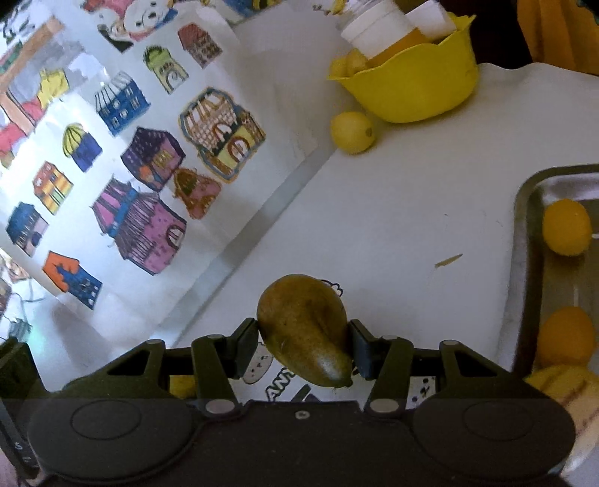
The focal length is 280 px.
Point to a lemon, then give the depth in meters.
(352,132), 0.326 m

Find a metal tray. Give the pixel, then the depth in meters.
(524,209), 0.155 m

Is a yellow bowl visible?
yes

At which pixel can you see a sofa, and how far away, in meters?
I can't answer that: there isn't a sofa in the photo.

Along the viewing direction, how far away is the spot at (360,30)?
Depth: 0.243 m.

The spot at (492,327) from the darker brown-green pear at pixel (305,330), distance?
roughly 0.116 m

